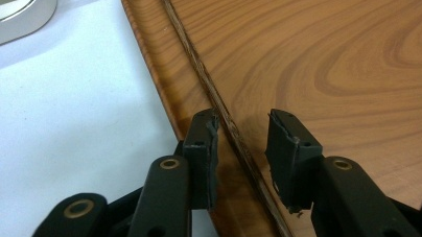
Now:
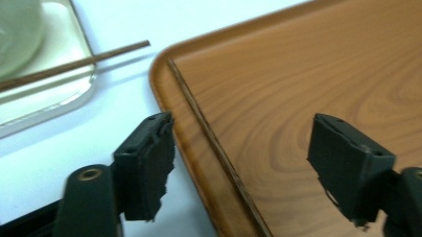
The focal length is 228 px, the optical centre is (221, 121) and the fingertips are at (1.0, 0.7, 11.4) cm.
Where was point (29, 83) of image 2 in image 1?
out of view
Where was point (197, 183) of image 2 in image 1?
[177, 127]
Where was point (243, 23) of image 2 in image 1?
out of view
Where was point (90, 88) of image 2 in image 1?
[43, 5]
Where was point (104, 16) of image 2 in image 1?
out of view
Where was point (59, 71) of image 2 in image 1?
out of view
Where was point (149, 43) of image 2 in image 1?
out of view
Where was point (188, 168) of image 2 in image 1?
[167, 109]
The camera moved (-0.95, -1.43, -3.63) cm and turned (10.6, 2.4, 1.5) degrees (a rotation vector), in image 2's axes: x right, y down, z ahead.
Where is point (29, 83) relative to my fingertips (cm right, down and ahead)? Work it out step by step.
Match in image 1: out of view, so can't triangulate
Estimated depth ≈ 16.2 cm
Right of the camera ≈ -13.8 cm
Down from the camera ≈ -2.8 cm
From the fingertips = (right, down, depth) - fingertips = (-13.8, -2.8, 16.2) - (1.0, 0.7, 11.4) = (-14.8, -3.5, 4.8) cm
If I closed now, would that point be between the fingertips? no
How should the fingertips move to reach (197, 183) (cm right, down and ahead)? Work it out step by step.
Match in image 1: (177, 127)
Lens distortion: small
Corrected for the turn = (177, 127) rotated by (-10.6, -2.4, -1.5) degrees = (167, 171)
Disparity in x = 167 - 197 = -30 px
Pixels from centre = 167 - 221 = -54 px
Depth = (focal length × move right - pixels from centre × move ahead) / disparity = (228 × (-0.95) - (-54) × (-3.63)) / (-30) = (-216.6 - 196.02) / (-30) = -412.62 / (-30) = 13.8 cm
Right of the camera = (x - centre x) × depth / focal length = (197 - 221) × 13.8 / 228 = -1.5 cm
Down from the camera = (y - centre y) × depth / focal length = (183 - 121) × 13.8 / 228 = 3.8 cm
From the fingertips = (right, down, depth) - fingertips = (-1.5, 3.8, 13.8) - (1.0, 0.7, 11.4) = (-2.5, 3.1, 2.4) cm
If I closed now, would that point be between the fingertips? no
